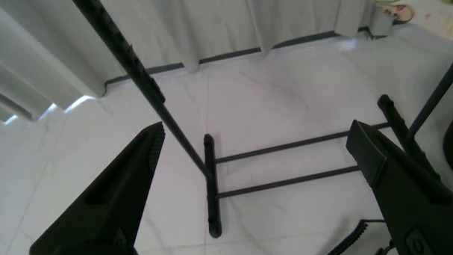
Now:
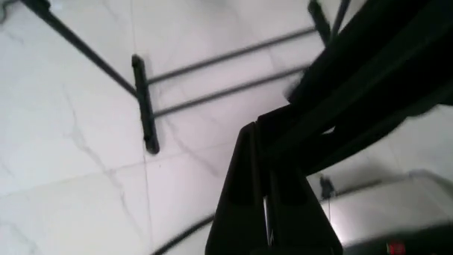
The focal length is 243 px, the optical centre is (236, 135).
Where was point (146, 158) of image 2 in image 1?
[207, 240]
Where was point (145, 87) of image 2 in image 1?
[214, 165]
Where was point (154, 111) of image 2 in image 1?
[220, 191]
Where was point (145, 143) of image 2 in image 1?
[209, 225]
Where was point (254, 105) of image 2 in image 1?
[327, 196]
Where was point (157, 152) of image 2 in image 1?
[219, 235]
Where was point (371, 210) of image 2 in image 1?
out of view
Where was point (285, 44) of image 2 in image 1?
hidden
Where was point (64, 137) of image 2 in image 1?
hidden
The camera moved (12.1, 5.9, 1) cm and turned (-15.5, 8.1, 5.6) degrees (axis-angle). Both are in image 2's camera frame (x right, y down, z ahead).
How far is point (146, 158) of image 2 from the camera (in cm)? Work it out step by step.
Same point in image 1: (207, 240)
Lens distortion: small
Corrected for the turn = (207, 240) rotated by (15.5, -8.1, -5.6) degrees = (182, 174)
Disparity in x = 182 - 146 = 36 px
Pixels from centre = 182 - 236 = -54 px
Depth = (focal length * move right - pixels from centre * move ahead) / disparity = (243 * 12.1 - (-54) * 1) / 36 = (2940.3 - (-54)) / 36 = 2994.3 / 36 = 83.2 cm
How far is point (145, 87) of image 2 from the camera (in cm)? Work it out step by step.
Same point in image 1: (214, 165)
Lens distortion: small
Corrected for the turn = (214, 165) rotated by (15.5, -8.1, -5.6) degrees = (178, 103)
Disparity in x = 178 - 145 = 33 px
Pixels from centre = 178 - 236 = -58 px
Depth = (focal length * move right - pixels from centre * move ahead) / disparity = (243 * 12.1 - (-58) * 1) / 33 = (2940.3 - (-58)) / 33 = 2998.3 / 33 = 90.9 cm
